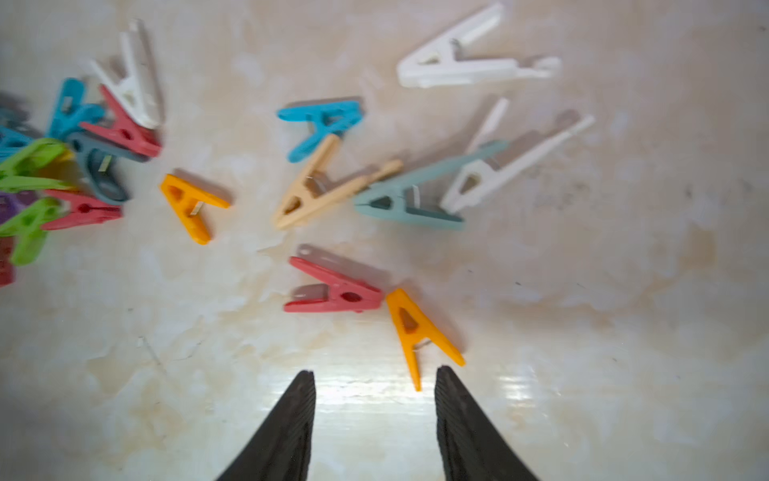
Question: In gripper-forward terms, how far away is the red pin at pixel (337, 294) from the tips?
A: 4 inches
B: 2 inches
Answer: B

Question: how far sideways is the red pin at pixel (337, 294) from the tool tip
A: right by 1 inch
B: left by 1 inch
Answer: B

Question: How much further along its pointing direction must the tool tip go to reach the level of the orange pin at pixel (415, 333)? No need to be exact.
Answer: 2 inches

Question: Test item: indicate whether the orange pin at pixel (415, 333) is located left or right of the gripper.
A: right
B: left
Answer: A

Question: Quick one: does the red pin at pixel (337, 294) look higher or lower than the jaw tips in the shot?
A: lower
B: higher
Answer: B

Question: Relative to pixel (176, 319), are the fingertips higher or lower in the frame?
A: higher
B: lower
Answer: B

